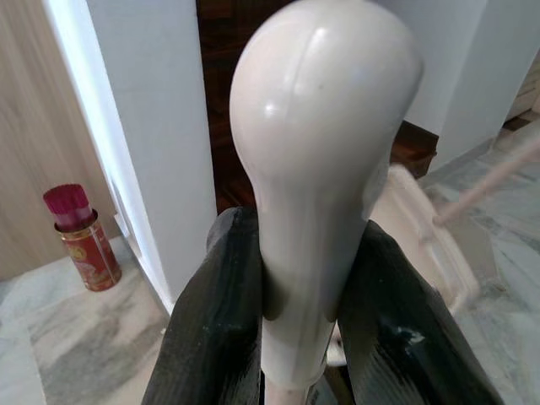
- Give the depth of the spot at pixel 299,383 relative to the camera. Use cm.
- 11.0 centimetres.
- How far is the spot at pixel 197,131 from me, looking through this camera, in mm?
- 626 millimetres.
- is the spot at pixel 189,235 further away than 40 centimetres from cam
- Yes.
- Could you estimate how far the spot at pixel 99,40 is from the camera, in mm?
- 467 millimetres.
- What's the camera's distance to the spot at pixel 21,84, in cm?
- 81.0 centimetres.
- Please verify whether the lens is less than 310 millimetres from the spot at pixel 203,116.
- No.
